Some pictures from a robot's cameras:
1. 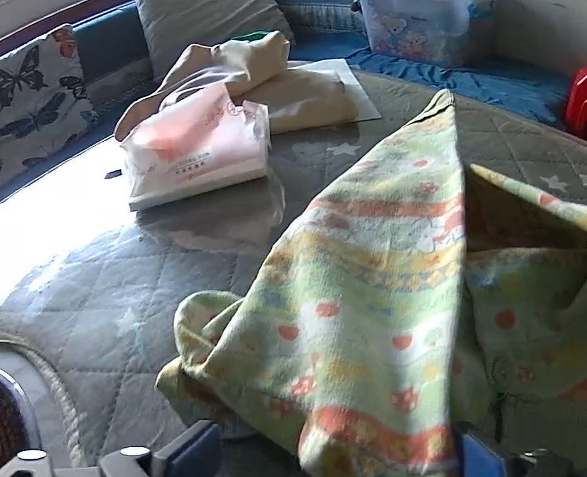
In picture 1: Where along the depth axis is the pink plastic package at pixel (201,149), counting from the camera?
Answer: 14.1 in.
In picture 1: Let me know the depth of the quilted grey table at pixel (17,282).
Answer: 13.5 in.
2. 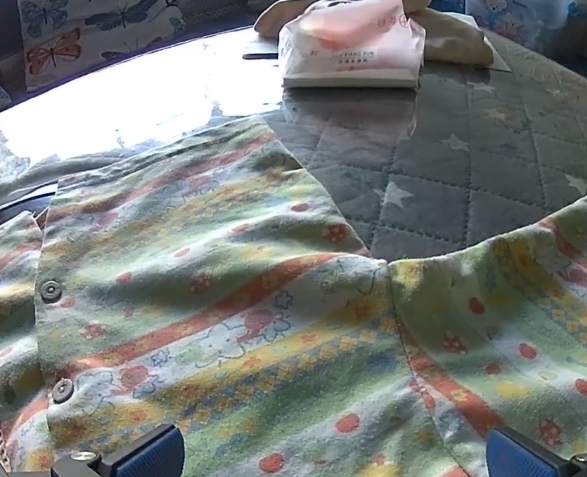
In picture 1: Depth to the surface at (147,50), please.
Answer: 68.8 in.
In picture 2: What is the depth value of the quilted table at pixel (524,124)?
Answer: 14.0 in.
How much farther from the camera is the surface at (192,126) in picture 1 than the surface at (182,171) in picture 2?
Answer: 1.9 in.
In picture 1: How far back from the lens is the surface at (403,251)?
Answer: 8.1 in.
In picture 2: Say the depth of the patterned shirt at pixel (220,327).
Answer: 8.4 in.
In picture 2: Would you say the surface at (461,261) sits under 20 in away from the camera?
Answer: Yes.
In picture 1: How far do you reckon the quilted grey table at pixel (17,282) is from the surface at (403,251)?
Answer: 12.3 in.
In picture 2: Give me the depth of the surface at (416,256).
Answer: 9.6 in.
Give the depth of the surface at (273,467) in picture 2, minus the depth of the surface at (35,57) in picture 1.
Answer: -50.4 in.
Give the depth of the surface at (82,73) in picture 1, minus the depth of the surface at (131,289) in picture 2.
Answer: 53.7 in.
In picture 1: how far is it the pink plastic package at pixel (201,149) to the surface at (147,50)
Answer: 64.8 in.
